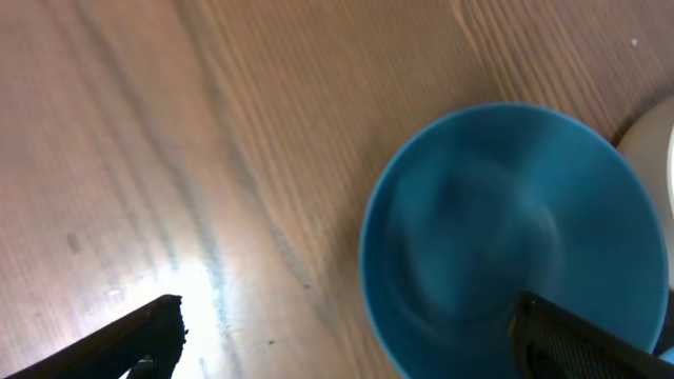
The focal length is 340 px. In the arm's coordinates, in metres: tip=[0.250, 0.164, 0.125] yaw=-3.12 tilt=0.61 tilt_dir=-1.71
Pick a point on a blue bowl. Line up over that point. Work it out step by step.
Blue bowl: pixel (511, 211)
Spot straight below the gripper: (314, 269)
Error right in the picture ≈ 0.140 m
Error up in the picture ≈ 0.041 m
Picture right, in the arm's axes = (cos(yaw), sin(yaw)) = (cos(-3.12), sin(-3.12)) = (-1.000, -0.022)
Picture up, in the arm's axes = (-sin(yaw), cos(yaw)) = (0.022, -1.000)
Move = error right · picture right + error up · picture up = 0.140 · (-1.000, -0.022) + 0.041 · (0.022, -1.000) = (-0.139, -0.044) m
New position = tip + move = (0.250, 0.164) + (-0.139, -0.044) = (0.111, 0.120) m
Distance to move = √((-0.139)² + (-0.044)²) = 0.146 m
Lined up already (within 0.02 m)? 0.146 ≥ 0.02, so no
